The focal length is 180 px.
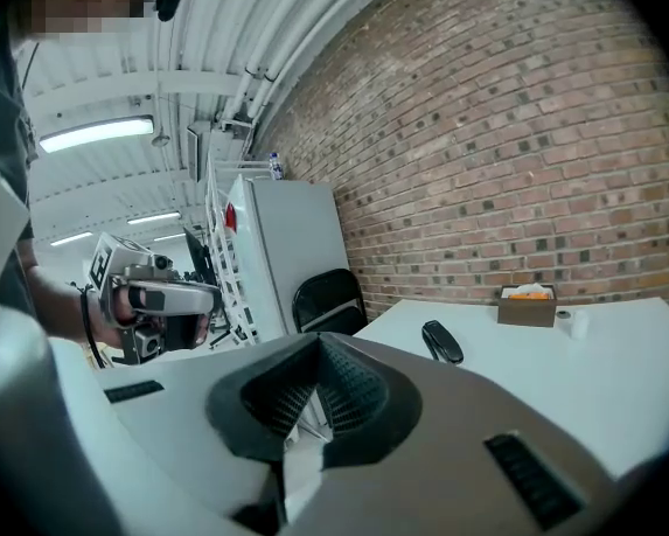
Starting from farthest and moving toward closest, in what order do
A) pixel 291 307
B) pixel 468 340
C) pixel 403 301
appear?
pixel 403 301
pixel 291 307
pixel 468 340

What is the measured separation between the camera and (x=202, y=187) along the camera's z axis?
2.94 m

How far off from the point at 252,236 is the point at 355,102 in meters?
0.97

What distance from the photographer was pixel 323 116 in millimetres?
964

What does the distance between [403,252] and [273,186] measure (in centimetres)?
74.6

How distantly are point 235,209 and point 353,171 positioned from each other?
716 mm

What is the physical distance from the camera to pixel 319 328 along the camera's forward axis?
0.88 metres

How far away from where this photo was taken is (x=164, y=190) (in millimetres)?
2476

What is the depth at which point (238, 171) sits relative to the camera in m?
1.18

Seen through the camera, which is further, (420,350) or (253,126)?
(253,126)

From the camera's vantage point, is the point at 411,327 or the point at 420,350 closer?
the point at 420,350

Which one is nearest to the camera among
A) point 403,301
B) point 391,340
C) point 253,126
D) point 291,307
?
point 391,340

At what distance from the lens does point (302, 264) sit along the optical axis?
0.88 metres

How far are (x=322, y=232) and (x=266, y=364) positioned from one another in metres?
0.93

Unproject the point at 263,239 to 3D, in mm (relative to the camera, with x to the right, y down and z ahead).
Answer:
(-327, -126, 756)

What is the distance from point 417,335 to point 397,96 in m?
1.09

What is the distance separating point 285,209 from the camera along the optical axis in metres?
0.82

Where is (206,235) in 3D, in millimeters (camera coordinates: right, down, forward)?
(-2321, -550, 2660)

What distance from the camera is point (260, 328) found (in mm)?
1028

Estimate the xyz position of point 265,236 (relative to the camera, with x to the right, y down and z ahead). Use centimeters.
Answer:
(-31.7, -14.2, 75.6)

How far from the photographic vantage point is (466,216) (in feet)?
2.02

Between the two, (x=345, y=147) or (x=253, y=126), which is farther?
(x=253, y=126)

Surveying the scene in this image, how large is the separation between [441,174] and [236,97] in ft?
5.55
